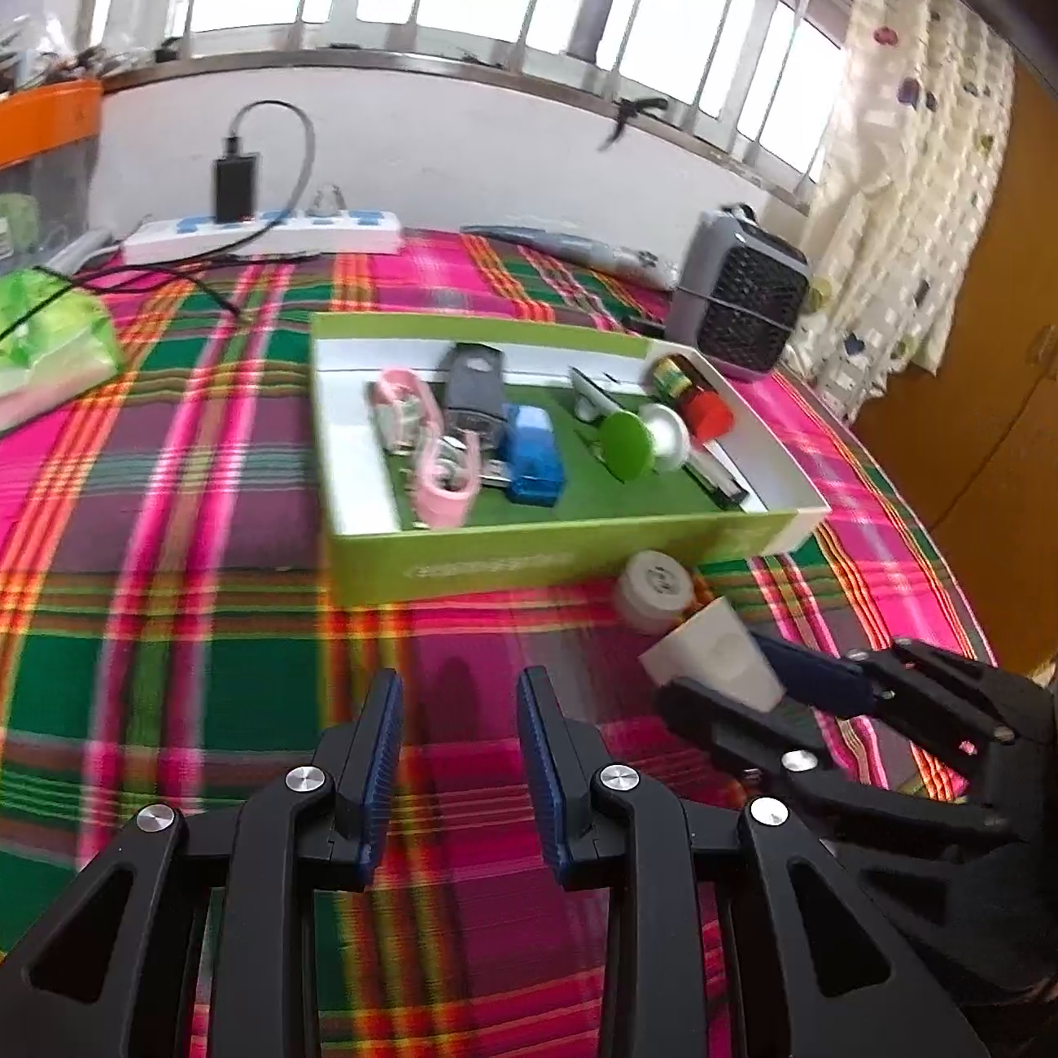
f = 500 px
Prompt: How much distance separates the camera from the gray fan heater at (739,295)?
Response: 296 millimeters

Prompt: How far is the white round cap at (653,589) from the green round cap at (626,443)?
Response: 80 millimeters

